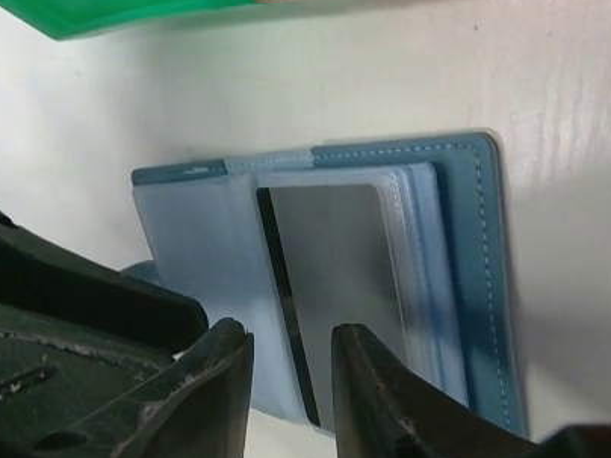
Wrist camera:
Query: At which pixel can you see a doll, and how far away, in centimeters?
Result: I can't spot any doll.
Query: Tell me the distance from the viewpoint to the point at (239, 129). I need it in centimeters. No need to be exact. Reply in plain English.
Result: Looks like 20cm.
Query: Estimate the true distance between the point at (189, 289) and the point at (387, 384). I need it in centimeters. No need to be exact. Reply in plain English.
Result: roughly 15cm
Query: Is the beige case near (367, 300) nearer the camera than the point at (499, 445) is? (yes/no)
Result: I'd need a view that shows the beige case, and this one doesn't.
